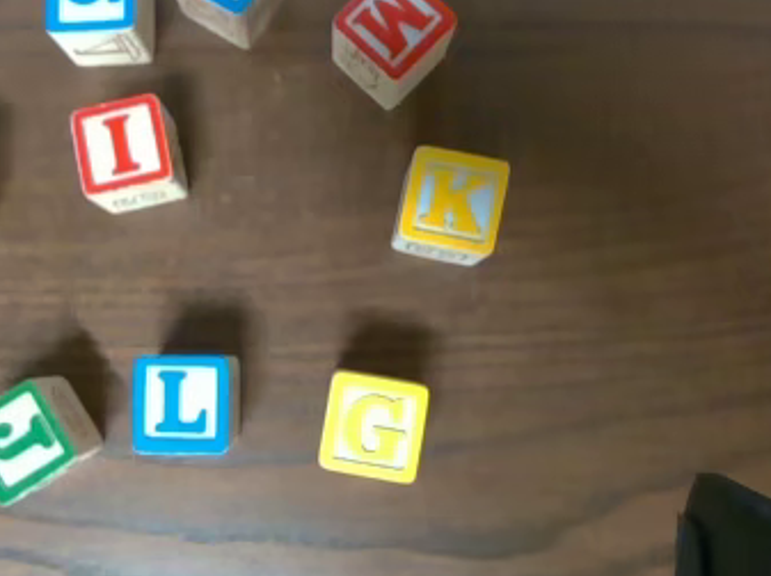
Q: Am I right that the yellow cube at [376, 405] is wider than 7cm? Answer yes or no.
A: No.
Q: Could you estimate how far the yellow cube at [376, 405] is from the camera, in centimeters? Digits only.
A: 22.9
